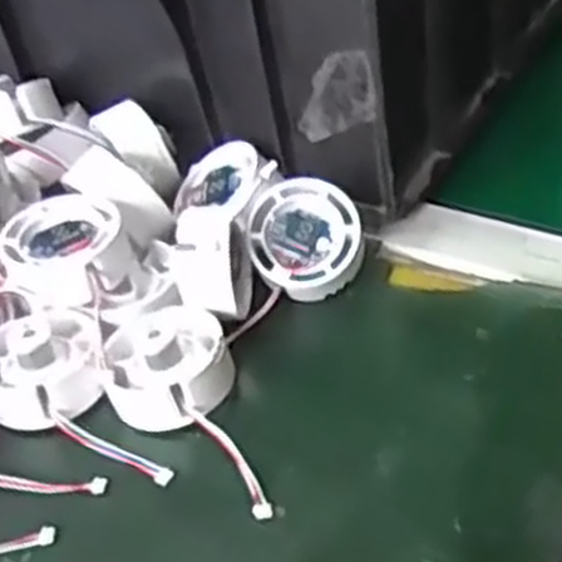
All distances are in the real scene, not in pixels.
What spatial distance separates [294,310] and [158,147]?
119mm

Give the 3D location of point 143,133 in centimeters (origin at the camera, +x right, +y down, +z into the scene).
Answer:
(-7.0, -7.7, 54.3)

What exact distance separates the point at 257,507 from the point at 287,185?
0.537 feet

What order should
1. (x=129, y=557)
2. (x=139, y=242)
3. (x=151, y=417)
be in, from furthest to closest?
1. (x=139, y=242)
2. (x=151, y=417)
3. (x=129, y=557)

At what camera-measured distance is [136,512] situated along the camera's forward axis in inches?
16.30

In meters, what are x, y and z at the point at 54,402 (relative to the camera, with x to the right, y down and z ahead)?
(-0.096, 0.052, 0.449)

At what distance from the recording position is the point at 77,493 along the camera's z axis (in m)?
0.427

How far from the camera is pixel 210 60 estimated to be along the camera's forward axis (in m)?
0.517

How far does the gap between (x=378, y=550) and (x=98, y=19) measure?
338 millimetres

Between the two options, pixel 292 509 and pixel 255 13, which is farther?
pixel 255 13

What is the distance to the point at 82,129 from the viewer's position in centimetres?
56.7

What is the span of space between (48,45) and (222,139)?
12.2cm

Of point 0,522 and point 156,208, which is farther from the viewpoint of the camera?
point 156,208

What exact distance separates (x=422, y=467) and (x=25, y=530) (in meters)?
0.160

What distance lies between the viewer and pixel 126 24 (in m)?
0.563

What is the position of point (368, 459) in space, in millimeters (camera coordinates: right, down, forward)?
(37, 74, 412)

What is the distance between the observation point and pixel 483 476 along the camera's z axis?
385mm

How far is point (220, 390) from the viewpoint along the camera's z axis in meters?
0.444

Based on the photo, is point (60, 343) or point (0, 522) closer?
point (0, 522)

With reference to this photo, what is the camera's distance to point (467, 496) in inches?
15.02

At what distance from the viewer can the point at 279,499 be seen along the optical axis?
1.331 ft

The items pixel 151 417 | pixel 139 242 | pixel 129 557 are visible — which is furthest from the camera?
pixel 139 242

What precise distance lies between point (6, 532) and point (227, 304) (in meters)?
0.131
